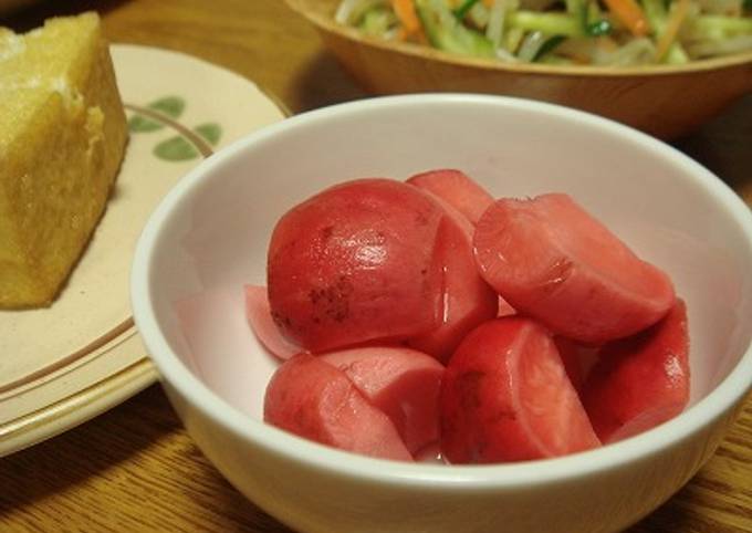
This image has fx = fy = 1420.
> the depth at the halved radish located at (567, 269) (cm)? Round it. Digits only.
26
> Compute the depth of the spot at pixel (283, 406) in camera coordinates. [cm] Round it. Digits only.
25
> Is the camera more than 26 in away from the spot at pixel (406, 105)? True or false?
false
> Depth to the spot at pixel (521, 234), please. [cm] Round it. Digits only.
26
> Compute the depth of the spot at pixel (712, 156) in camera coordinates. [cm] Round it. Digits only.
38
